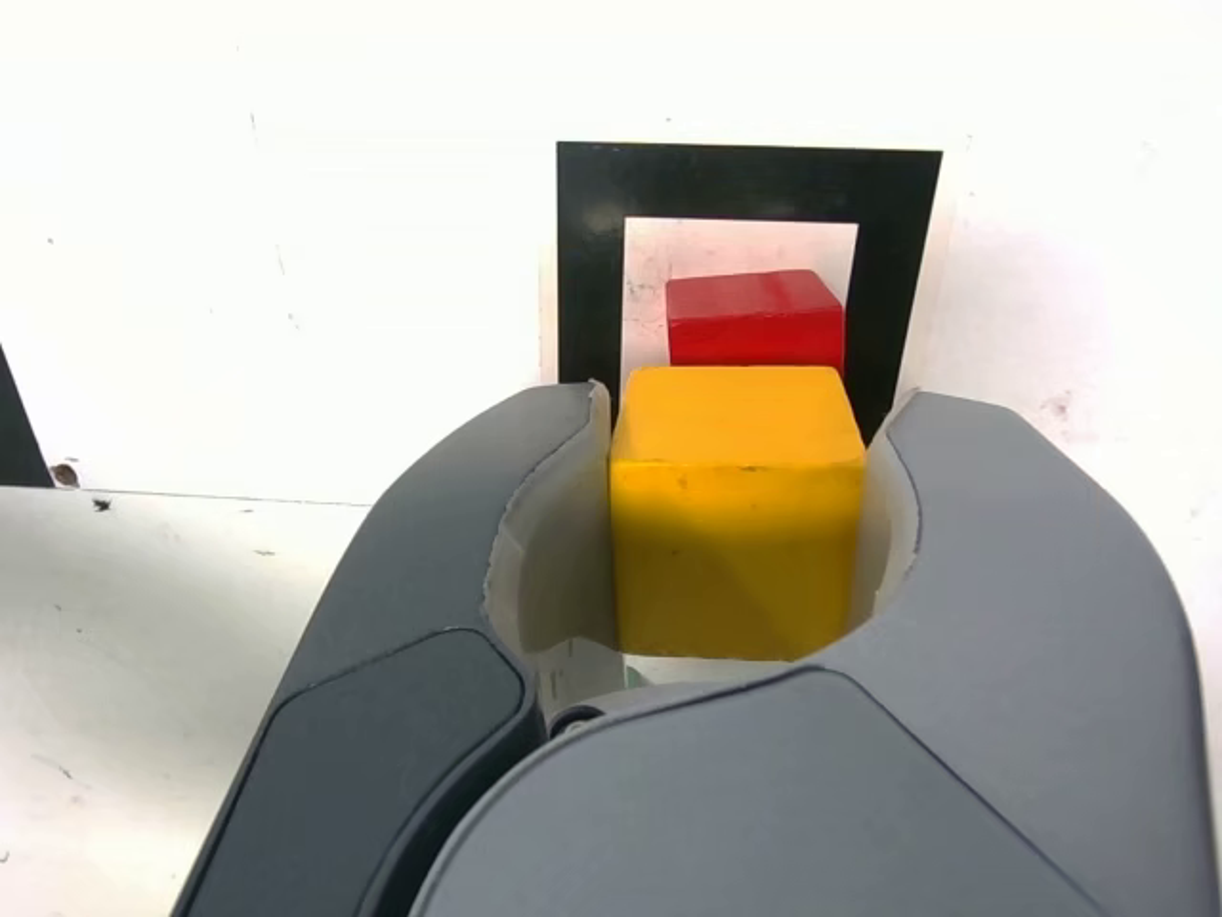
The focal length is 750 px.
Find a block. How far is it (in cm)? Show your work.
Pixel: (739, 319)
Endpoints: (667, 313), (844, 323)
Apparent size = √((844 − 667)² + (323 − 313)²) = 177 px
Real size ≈ 4.0 cm
Depth = focal length × real size ÷ apparent size = 750 × 4.0 ÷ 177 = 16.9 cm
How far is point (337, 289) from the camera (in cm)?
21.1
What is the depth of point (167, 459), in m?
0.239
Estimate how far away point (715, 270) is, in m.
0.202
